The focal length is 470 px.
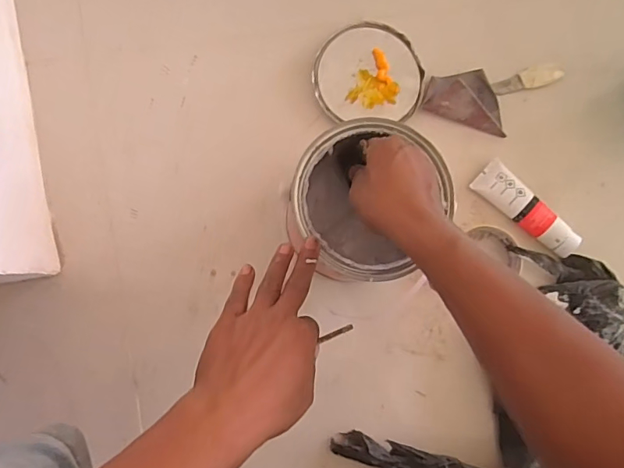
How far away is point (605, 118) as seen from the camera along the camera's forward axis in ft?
2.064

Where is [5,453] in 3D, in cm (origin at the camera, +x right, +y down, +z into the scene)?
(-18.8, 13.4, 28.7)

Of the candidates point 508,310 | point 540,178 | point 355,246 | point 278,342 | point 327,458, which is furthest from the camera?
point 540,178

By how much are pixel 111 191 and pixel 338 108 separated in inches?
11.80

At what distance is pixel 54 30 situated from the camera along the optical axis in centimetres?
58.0

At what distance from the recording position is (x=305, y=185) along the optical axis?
1.433 feet

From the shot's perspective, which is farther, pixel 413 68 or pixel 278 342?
pixel 413 68

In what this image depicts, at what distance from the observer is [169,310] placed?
22.39 inches

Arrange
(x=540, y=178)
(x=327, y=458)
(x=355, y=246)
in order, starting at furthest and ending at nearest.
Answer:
(x=540, y=178)
(x=327, y=458)
(x=355, y=246)

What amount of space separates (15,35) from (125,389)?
0.442 metres

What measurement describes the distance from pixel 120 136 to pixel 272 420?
42.4 centimetres

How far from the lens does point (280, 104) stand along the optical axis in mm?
589

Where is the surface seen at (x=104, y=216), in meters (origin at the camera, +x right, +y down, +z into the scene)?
(-0.253, -0.021, 0.571)

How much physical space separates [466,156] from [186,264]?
37.8cm

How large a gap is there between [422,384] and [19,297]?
491 mm

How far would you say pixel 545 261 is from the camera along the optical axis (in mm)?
573

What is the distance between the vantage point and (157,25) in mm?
595

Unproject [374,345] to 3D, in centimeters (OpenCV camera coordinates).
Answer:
(7.6, 13.8, 57.7)

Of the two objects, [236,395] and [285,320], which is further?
[285,320]

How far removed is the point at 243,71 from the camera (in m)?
0.595

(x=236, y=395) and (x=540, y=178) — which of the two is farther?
(x=540, y=178)

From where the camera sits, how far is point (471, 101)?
1.936 feet

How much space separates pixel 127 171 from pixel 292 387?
15.00 inches
